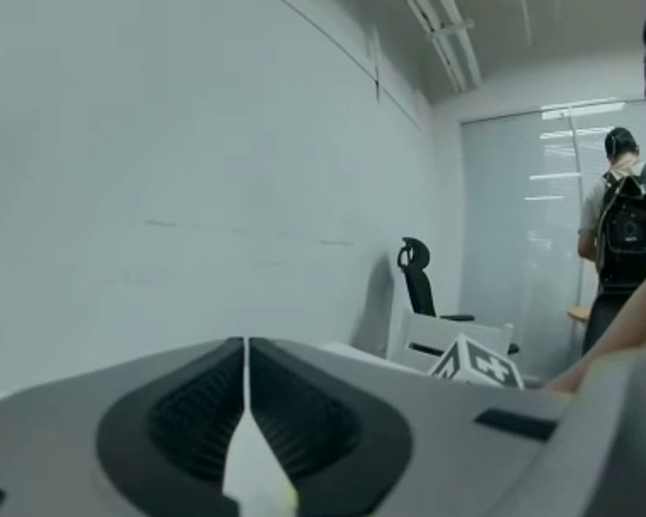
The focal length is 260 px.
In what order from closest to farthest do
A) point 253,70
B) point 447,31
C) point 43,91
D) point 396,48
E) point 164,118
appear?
point 43,91
point 164,118
point 253,70
point 447,31
point 396,48

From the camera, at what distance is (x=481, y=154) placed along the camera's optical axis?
235.9 cm

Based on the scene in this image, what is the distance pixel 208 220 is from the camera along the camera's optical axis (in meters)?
0.708

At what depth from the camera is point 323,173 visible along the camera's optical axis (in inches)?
44.24

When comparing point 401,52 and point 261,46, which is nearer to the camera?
point 261,46

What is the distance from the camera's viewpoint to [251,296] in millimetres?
869

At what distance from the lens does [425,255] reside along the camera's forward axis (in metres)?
1.413

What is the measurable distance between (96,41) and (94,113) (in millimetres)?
220

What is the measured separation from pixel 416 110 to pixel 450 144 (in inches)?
22.12

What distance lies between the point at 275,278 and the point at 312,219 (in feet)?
1.020

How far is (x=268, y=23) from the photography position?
0.794 metres

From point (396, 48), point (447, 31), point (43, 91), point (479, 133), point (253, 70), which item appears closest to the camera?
point (43, 91)

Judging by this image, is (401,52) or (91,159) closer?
(91,159)

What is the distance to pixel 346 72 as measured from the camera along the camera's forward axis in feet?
4.127

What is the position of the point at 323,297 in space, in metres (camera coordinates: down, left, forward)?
(0.179, -0.002, 1.201)

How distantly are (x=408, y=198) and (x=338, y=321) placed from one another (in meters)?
1.158

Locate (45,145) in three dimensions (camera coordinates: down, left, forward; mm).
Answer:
(-237, 615, 322)

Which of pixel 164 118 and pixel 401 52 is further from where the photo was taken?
pixel 401 52

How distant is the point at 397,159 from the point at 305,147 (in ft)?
3.359

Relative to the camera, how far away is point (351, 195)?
1323 millimetres

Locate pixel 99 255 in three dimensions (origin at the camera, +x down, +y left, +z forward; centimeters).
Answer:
(1.3, 53.1, 47.3)

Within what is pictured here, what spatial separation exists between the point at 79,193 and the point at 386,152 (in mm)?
1680

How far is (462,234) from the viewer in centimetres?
249.7
